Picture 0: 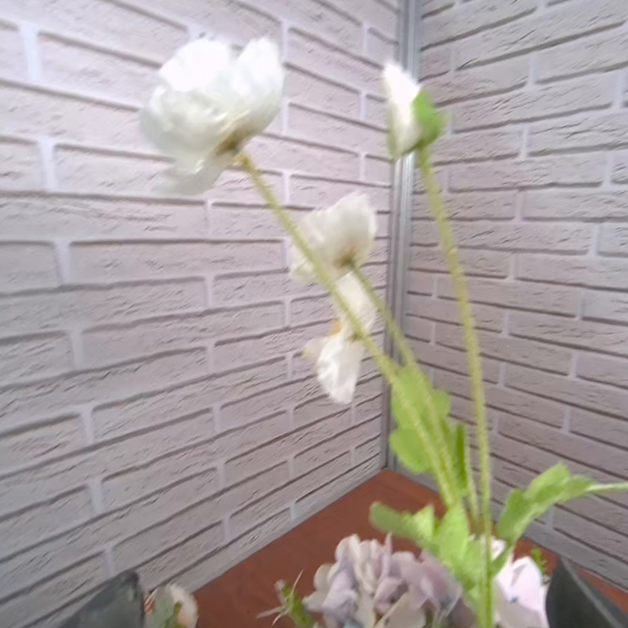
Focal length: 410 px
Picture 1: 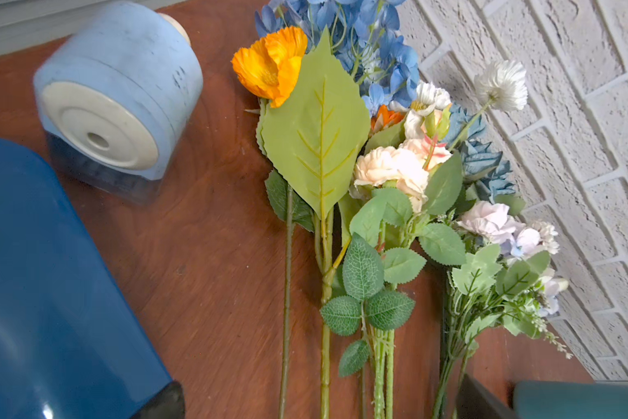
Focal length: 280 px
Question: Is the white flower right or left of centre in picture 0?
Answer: left

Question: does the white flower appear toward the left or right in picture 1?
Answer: right

